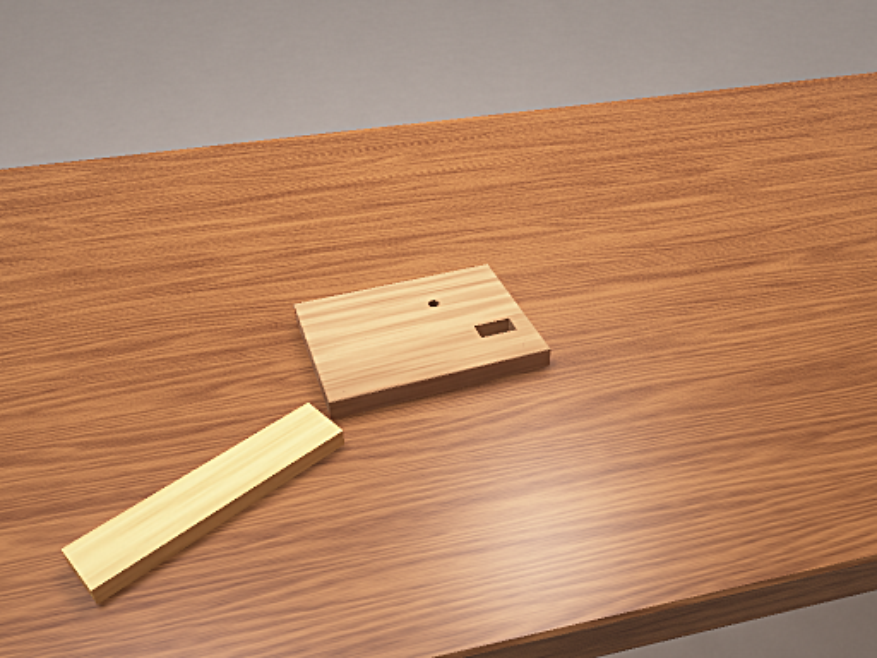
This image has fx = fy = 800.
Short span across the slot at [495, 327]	1.3 cm
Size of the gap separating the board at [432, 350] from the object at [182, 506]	0.6 cm
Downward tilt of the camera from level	37°
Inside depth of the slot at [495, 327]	0.9 cm
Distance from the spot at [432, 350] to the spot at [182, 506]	16.5 cm
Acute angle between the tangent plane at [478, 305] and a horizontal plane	0°
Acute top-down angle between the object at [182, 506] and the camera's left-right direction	44°
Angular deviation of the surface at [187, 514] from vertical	89°
